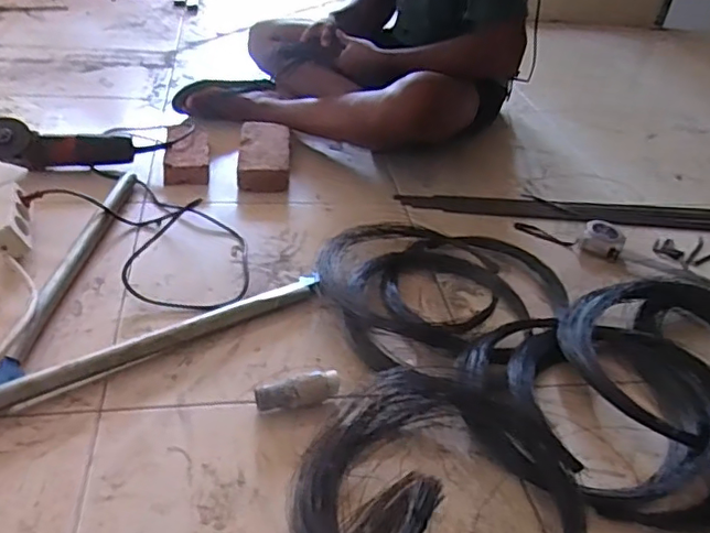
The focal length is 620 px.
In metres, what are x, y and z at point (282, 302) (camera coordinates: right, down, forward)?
(-0.108, 0.053, 0.929)

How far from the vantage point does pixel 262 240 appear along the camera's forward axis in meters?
1.06

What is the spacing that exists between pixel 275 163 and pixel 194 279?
313mm

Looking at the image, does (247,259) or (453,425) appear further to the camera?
(247,259)

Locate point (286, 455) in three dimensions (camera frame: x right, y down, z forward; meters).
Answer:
(-0.081, 0.221, 0.728)

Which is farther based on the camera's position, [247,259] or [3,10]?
[3,10]

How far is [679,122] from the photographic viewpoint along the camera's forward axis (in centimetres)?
146.6

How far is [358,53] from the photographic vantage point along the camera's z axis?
123.8 centimetres

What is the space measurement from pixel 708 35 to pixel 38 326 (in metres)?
1.87

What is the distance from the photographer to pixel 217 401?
31.10 inches

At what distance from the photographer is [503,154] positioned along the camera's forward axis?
4.313 ft

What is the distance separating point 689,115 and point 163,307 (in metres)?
1.30

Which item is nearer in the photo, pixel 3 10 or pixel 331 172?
pixel 331 172

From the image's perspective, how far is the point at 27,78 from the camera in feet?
4.88

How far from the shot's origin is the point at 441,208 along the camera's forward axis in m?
1.17

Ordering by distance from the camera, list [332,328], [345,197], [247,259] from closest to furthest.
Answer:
[332,328]
[247,259]
[345,197]

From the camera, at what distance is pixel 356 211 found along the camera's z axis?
3.771 ft

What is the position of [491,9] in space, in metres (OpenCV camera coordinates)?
(0.244, -0.461, 1.115)

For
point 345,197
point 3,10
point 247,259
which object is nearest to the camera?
point 247,259

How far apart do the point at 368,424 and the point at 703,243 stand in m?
0.73

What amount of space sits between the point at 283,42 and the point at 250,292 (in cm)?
58.9

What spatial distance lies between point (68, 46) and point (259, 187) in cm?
84.7

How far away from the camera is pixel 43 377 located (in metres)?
0.76
